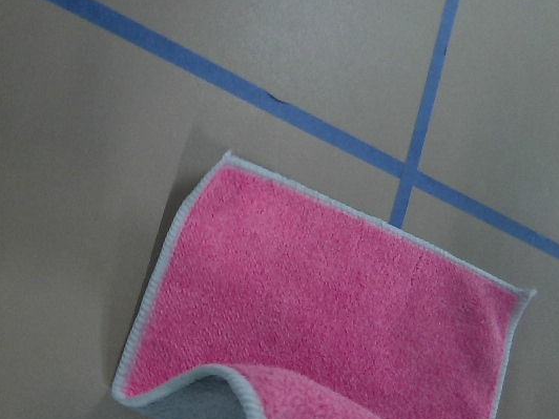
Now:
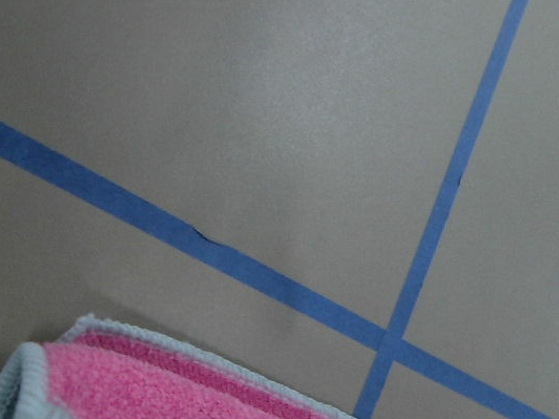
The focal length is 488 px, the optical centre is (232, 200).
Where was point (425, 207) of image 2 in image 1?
[422, 72]
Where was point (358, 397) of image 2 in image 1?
[391, 211]
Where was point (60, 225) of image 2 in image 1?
[181, 91]
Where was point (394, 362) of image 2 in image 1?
[413, 187]
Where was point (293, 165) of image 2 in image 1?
[327, 44]
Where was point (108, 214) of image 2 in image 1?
[210, 83]
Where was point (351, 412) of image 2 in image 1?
[387, 221]
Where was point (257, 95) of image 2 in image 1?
out of view
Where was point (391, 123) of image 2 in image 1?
[391, 11]
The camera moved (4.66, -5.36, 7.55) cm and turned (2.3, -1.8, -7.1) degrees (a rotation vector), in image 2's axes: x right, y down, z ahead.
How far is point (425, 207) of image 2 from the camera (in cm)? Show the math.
Same point in image 1: (422, 72)
Lens distortion: small
Without the rotation = (422, 72) rotated by (-2.3, 1.8, 7.1) degrees = (451, 117)
Disparity in y = 117 − 207 = -90 px
Pixels from centre = 117 − 200 = -83 px
Depth = (focal length × move down − pixels from centre × move ahead) / disparity = (488 × (-5.36) − (-83) × 7.55) / (-90) = (-2615.68 − (-626.65)) / (-90) = -1989.03 / (-90) = 22.1 cm
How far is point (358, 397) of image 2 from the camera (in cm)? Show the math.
Same point in image 1: (391, 211)
Lens distortion: small
Without the rotation = (391, 211) rotated by (-2.3, 1.8, 7.1) degrees = (405, 252)
Disparity in y = 252 − 397 = -145 px
Pixels from centre = 252 − 200 = 52 px
Depth = (focal length × move down − pixels from centre × move ahead) / disparity = (488 × (-5.36) − 52 × 7.55) / (-145) = (-2615.68 − 392.6) / (-145) = -3008.28 / (-145) = 20.7 cm
